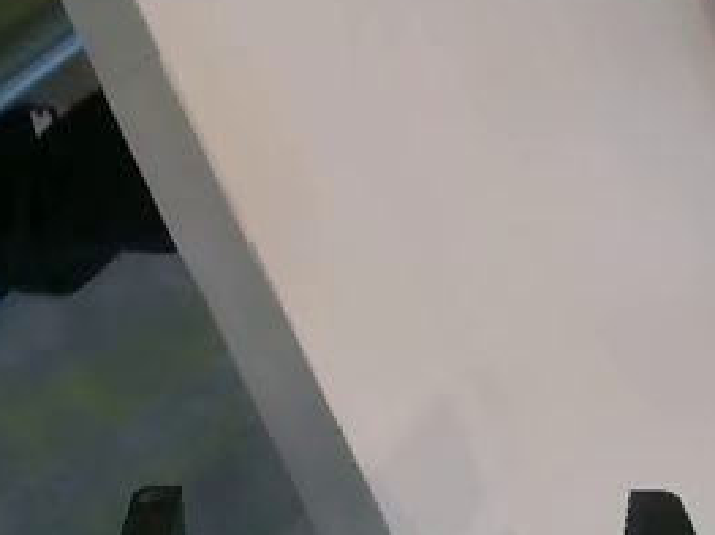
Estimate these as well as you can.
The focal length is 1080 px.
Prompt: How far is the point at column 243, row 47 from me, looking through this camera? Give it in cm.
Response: around 20 centimetres

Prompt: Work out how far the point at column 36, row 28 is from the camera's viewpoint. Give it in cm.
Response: around 44 centimetres

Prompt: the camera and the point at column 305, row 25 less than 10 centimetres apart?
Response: no

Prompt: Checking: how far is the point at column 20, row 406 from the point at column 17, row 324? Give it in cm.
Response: around 9 centimetres

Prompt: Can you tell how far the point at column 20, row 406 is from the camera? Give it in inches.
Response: around 42 inches

